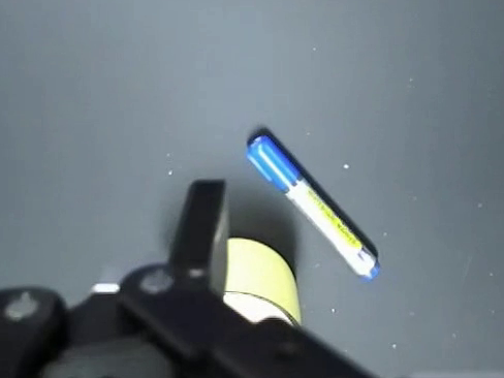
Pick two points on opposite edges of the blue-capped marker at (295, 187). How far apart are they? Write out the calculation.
Actual span ≈ 13.2 cm
Edges: (252, 139), (374, 275)
Apparent span = √((374 − 252)² + (275 − 139)²) = 183 px
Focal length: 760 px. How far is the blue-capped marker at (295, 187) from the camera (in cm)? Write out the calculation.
Depth = focal length × actual span / apparent span = 760 × 13.2 / 183 = 54.8 cm
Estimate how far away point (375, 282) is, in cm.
55.8
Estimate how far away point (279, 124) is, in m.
0.52
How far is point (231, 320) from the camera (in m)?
0.10
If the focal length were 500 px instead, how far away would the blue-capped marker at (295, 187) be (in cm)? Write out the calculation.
Depth = focal length × actual span / apparent span = 500 × 13.2 / 183 = 36.1 cm
